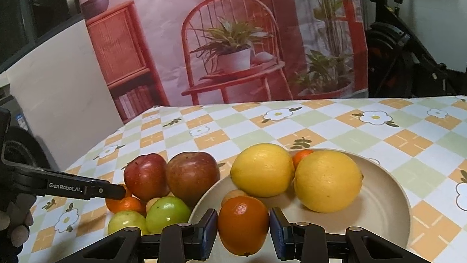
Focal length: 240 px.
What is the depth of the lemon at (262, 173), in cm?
24.0
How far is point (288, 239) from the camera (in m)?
0.097
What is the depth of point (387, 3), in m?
0.917
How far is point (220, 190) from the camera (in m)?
0.261
